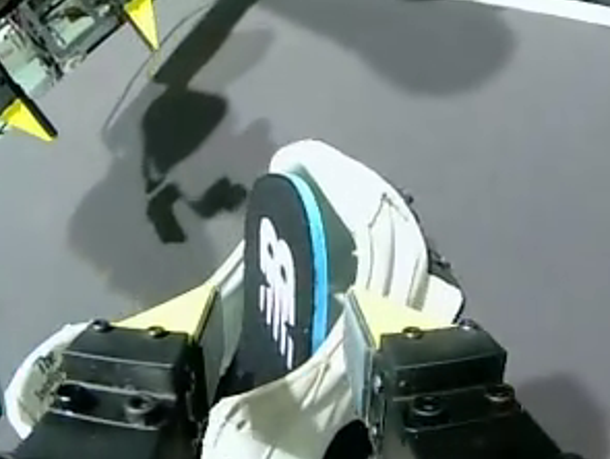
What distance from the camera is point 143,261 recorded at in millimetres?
357

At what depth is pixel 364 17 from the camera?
43.6 cm

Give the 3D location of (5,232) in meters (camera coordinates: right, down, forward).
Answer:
(-0.398, 0.026, 0.490)

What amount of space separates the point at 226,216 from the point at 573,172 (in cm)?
25.9

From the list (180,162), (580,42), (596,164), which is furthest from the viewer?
(180,162)

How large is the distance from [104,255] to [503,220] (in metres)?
0.335

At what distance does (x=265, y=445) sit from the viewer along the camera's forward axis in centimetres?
13.2

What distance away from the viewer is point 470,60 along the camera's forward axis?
33.5cm

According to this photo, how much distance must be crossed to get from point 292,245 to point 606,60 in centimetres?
30.2

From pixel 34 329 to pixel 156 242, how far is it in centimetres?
16.2

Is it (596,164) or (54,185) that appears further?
(54,185)

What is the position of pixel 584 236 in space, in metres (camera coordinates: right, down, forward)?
(0.163, 0.013, 0.221)

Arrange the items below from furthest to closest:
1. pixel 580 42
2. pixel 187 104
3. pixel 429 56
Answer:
pixel 187 104
pixel 429 56
pixel 580 42

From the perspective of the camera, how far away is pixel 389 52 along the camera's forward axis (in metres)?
0.385

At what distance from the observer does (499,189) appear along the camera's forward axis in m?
0.263

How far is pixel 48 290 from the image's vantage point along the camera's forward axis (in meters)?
0.386

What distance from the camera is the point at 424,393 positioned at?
0.079 meters

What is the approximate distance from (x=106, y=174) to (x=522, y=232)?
0.419 m

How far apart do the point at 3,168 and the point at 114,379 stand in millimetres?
726

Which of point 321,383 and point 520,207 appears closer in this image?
point 321,383

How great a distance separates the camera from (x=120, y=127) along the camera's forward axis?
0.511 m

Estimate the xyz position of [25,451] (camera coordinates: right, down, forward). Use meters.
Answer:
(-0.045, 0.040, 0.056)

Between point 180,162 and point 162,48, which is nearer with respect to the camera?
point 180,162
